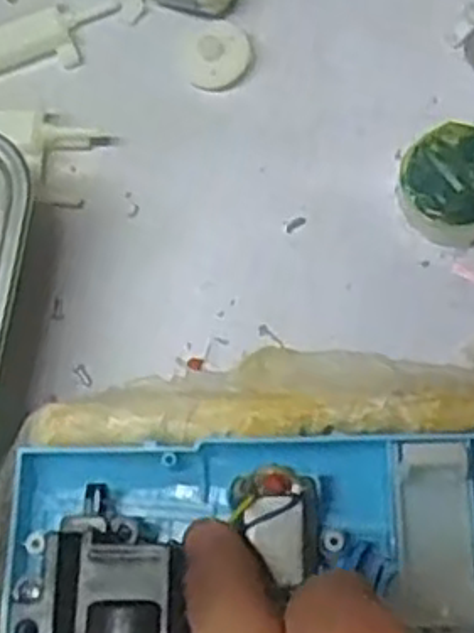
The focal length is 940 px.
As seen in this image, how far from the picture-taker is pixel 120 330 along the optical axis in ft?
0.928

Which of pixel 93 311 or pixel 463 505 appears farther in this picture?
pixel 93 311

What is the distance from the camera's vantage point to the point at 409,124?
295 millimetres

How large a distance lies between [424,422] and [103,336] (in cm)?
10.2

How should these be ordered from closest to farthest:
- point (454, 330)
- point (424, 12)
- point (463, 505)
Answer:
point (463, 505) → point (454, 330) → point (424, 12)

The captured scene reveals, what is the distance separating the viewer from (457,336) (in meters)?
0.275

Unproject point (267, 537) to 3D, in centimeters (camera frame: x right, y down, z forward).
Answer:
(0.7, 5.0, 21.9)

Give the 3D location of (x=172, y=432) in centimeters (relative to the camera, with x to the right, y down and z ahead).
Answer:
(-1.5, 2.8, 23.4)

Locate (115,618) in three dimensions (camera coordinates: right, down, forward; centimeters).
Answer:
(-2.4, 6.0, 19.5)

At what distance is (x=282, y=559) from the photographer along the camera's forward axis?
21.7 centimetres

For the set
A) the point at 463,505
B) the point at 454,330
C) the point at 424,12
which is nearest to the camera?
the point at 463,505

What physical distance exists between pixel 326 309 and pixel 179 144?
0.071 m

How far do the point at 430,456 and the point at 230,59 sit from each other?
0.146 m

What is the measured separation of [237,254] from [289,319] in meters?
0.026

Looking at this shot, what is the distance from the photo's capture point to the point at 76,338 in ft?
0.927

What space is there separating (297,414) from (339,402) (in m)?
0.011

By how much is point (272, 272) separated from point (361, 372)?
57 mm

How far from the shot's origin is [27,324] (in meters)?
0.283

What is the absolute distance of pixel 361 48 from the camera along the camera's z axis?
0.303m

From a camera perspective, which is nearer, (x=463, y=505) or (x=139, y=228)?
(x=463, y=505)

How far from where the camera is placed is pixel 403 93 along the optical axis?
298 mm

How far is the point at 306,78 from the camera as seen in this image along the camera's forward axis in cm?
30.1
